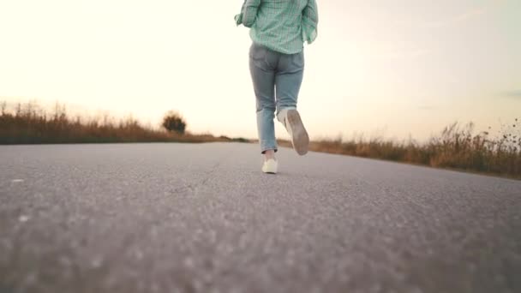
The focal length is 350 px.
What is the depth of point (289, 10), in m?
2.146
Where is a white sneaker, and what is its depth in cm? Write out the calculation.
Pixel: (296, 130)
Edges: (286, 110), (305, 153)
Span in pixels = sqrt((305 - 286)^2 + (153 - 110)^2) = 47 px
True span ≈ 27.9 cm
Depth = focal length * true span / span in pixels = 350 * 27.9 / 47 = 207.8 cm
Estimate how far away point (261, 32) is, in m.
2.110
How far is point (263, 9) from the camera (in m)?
2.157
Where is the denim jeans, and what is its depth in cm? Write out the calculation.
Pixel: (273, 87)
Edges: (266, 150), (278, 52)
Span in pixels = sqrt((278 - 266)^2 + (150 - 52)^2) = 99 px
True span ≈ 61.3 cm
Depth = focal length * true span / span in pixels = 350 * 61.3 / 99 = 216.7 cm
